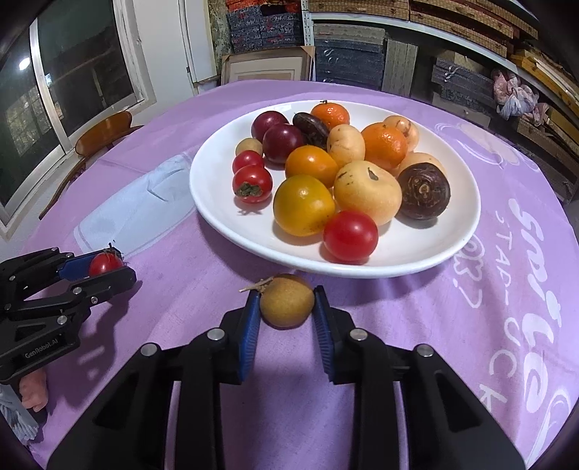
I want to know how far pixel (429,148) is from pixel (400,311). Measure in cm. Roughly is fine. 18 cm
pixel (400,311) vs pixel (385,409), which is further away pixel (400,311)
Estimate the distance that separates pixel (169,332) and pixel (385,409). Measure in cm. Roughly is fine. 13 cm
